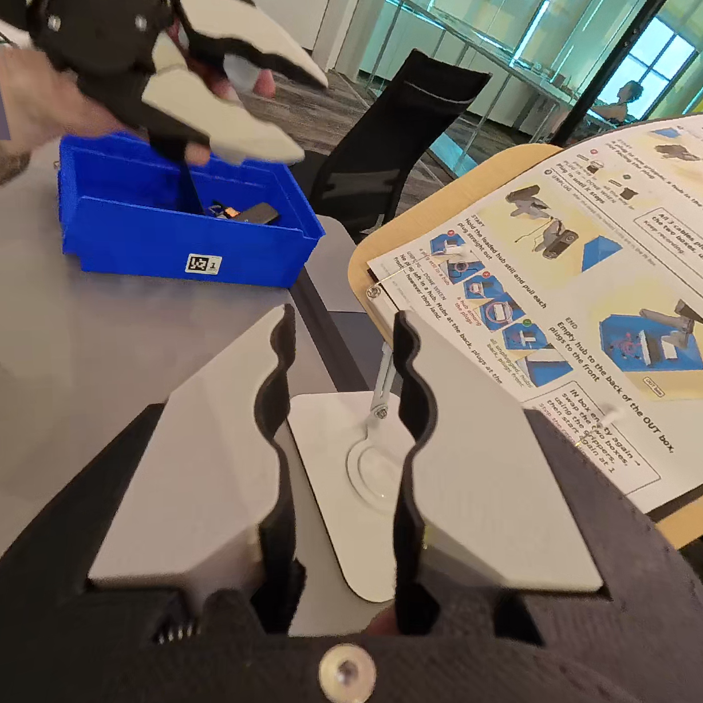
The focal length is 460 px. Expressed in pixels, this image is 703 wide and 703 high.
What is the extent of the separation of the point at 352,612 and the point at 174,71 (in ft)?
1.324

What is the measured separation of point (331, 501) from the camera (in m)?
0.439

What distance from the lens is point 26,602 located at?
2.30 inches

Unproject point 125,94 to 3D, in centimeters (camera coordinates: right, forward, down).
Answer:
(-12.4, 25.4, -14.0)

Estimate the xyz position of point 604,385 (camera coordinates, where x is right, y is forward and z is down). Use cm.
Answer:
(17.9, 32.9, 2.5)

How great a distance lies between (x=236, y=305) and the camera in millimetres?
592

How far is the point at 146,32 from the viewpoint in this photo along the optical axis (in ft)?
0.823

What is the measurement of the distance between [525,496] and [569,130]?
1.876m

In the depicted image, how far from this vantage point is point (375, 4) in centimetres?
464.7

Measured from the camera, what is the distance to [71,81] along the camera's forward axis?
0.875 feet

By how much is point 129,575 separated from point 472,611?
46 millimetres

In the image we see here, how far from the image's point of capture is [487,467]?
3.15 inches

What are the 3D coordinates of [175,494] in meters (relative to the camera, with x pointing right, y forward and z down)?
(-0.028, 0.074, 0.023)

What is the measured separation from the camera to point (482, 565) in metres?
0.065

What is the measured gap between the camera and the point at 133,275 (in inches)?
21.77
